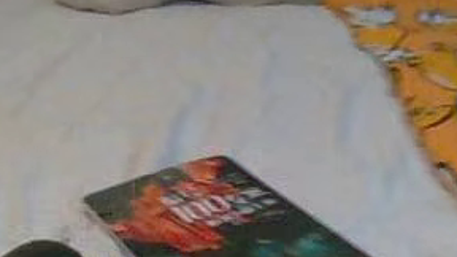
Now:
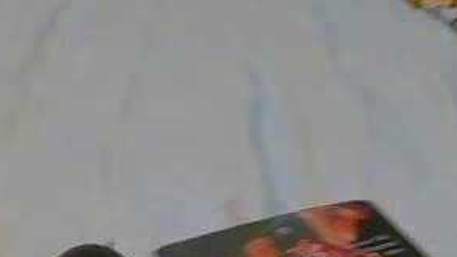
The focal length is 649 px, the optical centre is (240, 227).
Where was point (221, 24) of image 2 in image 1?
[191, 58]
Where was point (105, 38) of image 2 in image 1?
[101, 66]
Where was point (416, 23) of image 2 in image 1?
[350, 59]
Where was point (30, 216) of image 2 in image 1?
[15, 153]
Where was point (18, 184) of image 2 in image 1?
[13, 139]
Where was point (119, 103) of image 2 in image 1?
[95, 101]
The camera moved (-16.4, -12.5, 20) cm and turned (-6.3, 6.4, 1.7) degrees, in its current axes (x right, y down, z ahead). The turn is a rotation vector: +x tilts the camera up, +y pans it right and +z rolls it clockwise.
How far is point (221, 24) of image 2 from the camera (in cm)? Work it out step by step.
Same point in image 1: (191, 58)
Lens distortion: small
Corrected for the turn = (191, 58) rotated by (6.3, -6.4, -1.7) degrees = (108, -21)
Disparity in x = 108 − 221 = -113 px
Pixels from centre = 108 − 240 = -132 px
Depth = (focal length × move right − pixels from centre × move ahead) ÷ disparity = (649 × (-16.4) − (-132) × 20) ÷ (-113) = (-10643.6 − (-2640)) ÷ (-113) = -8003.6 ÷ (-113) = 70.8 cm
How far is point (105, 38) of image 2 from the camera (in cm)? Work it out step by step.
Same point in image 1: (101, 66)
Lens distortion: small
Corrected for the turn = (101, 66) rotated by (6.3, -6.4, -1.7) degrees = (10, -13)
Disparity in x = 10 − 105 = -95 px
Pixels from centre = 10 − 240 = -230 px
Depth = (focal length × move right − pixels from centre × move ahead) ÷ disparity = (649 × (-16.4) − (-230) × 20) ÷ (-95) = (-10643.6 − (-4600)) ÷ (-95) = -6043.6 ÷ (-95) = 63.6 cm
